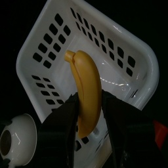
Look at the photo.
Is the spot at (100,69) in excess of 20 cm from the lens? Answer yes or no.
yes
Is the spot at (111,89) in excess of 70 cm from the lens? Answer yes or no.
no
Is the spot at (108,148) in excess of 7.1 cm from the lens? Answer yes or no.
yes
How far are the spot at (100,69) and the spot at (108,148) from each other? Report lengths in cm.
18.7
